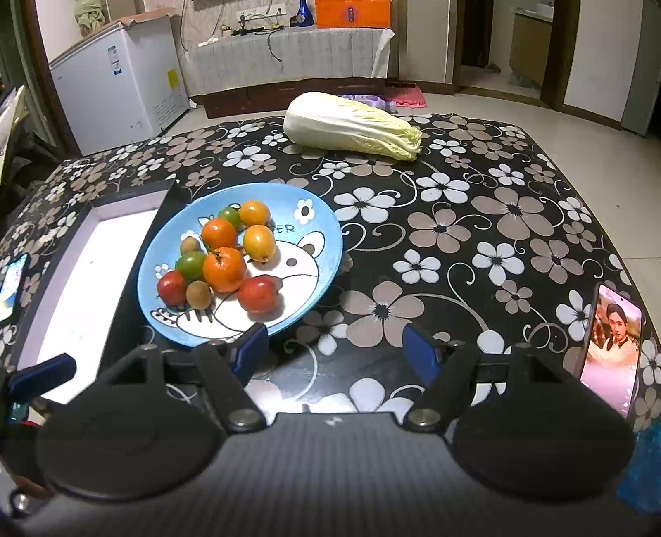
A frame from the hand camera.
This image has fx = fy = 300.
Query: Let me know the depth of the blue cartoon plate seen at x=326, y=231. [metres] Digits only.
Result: 0.297
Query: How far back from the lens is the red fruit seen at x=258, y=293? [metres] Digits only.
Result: 0.238
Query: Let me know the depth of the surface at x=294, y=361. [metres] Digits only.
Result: 0.234
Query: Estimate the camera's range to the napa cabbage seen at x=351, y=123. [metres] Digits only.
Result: 0.399
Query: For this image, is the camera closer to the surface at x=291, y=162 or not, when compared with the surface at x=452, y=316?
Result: no
